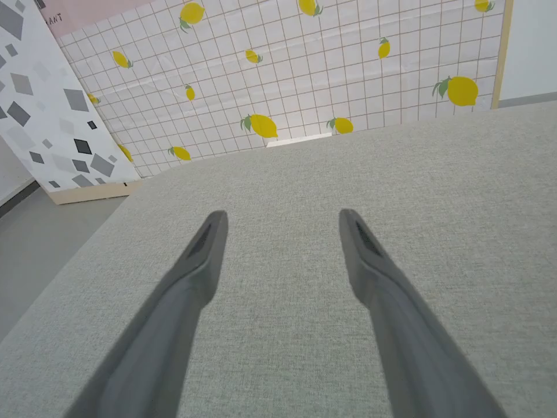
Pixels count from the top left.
Operator: Which is closer: the lemon-patterned panel seen at (307, 69), the spot at pixel (167, 300)? Reply in plain English.
Robot: The nearer one is the spot at pixel (167, 300).
Operator: Which is nearest the camera out of the spot at pixel (260, 395) and the spot at pixel (440, 263)? Reply in plain English.
Robot: The spot at pixel (260, 395), I think.
Operator: How far is the spot at pixel (455, 287) located from the lemon-patterned panel seen at (307, 69) in centimetres? Reply in plain English.
Robot: Straight line: 78.8cm.
Operator: Please identify which of the spot at pixel (455, 287) and the spot at pixel (48, 266) is nearest the camera. Reply in plain English.
Robot: The spot at pixel (455, 287).
Operator: Please tell me the depth of the spot at pixel (53, 173) as seen from the camera. [centimetres] Reply in plain English.
Robot: 127.6cm from the camera.
